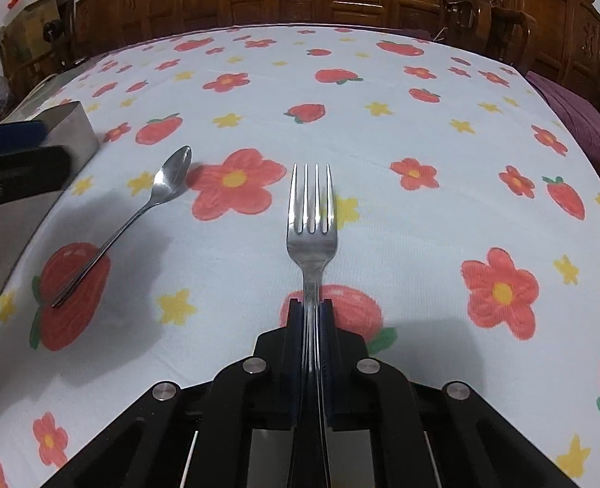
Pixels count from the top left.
> What depth does the camera see pixel 370,73 at?
[A] 292 mm
[B] 118 mm
[C] 186 mm
A
> What depth does the camera see the steel fork at 311,222 at?
[A] 270 mm
[B] 156 mm
B
> What depth does the camera see pixel 349,377 at?
[A] 158 mm
[B] 78 mm
[C] 322 mm
[D] 38 mm
B
> What depth does the camera see pixel 110,246 at?
[A] 98 mm
[B] 159 mm
B
> What depth does the camera see pixel 521,126 at?
[A] 42 mm
[B] 233 mm
[C] 131 mm
[D] 74 mm
B
